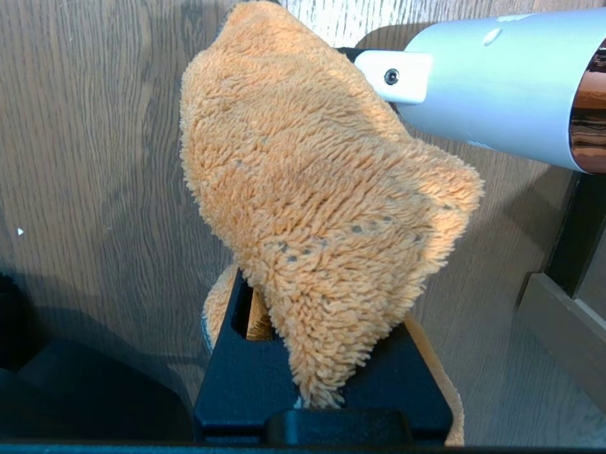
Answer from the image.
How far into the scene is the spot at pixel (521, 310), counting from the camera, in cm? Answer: Roughly 49.0 cm.
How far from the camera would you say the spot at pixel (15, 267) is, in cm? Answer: Roughly 44.3 cm from the viewpoint.
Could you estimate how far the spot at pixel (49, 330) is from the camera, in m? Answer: Depth: 0.481 m.
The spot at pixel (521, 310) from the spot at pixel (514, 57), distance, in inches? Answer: ~14.3 in
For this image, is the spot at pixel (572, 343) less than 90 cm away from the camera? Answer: Yes.
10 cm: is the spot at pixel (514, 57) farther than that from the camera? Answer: Yes.
